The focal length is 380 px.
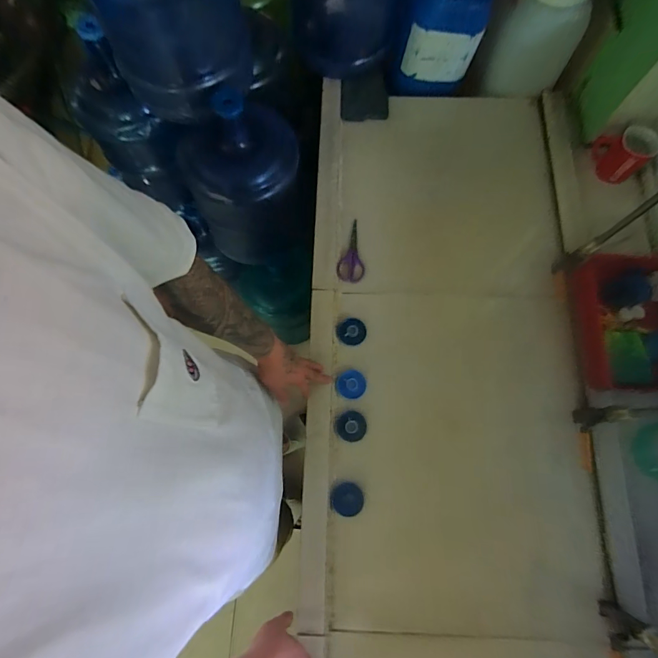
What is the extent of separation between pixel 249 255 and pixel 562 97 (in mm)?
879

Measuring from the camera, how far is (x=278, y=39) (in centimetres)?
92.7

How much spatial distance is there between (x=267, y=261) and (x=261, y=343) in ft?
1.814

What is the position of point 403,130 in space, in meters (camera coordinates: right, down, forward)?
(0.180, -0.481, 0.920)

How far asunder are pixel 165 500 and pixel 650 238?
1042 millimetres

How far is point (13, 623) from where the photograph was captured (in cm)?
16.3

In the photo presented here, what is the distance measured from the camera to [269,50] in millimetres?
929

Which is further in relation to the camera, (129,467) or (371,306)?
(371,306)

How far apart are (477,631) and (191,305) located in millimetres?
687

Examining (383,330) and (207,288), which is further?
(383,330)

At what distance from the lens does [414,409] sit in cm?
77.8

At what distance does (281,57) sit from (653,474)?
1.199 m

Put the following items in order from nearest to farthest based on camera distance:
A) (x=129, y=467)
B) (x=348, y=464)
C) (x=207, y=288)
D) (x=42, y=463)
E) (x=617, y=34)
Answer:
(x=42, y=463), (x=129, y=467), (x=207, y=288), (x=348, y=464), (x=617, y=34)

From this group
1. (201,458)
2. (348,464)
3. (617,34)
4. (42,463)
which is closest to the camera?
(42,463)

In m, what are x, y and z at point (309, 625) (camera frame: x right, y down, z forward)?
(-0.031, 0.484, 0.626)

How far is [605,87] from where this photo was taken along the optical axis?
858mm

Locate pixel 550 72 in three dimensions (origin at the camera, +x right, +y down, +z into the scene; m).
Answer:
(0.526, -0.612, 0.902)

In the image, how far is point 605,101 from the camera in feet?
2.851

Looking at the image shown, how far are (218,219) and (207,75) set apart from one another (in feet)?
0.951

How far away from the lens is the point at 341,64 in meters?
0.865

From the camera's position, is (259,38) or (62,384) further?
(259,38)

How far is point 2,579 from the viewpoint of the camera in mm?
160

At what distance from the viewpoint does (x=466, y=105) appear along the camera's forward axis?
939 mm
